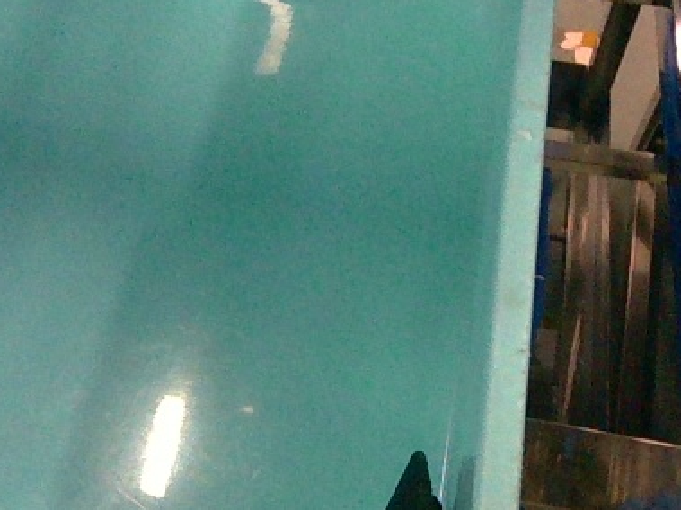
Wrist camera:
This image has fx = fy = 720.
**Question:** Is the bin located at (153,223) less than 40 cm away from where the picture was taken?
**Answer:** Yes

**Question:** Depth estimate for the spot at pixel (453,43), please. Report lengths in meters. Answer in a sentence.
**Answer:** The range from the camera to the spot at pixel (453,43) is 0.196 m.

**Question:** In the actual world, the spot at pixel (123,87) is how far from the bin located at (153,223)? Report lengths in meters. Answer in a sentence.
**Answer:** The distance separating the spot at pixel (123,87) and the bin located at (153,223) is roughly 0.045 m.

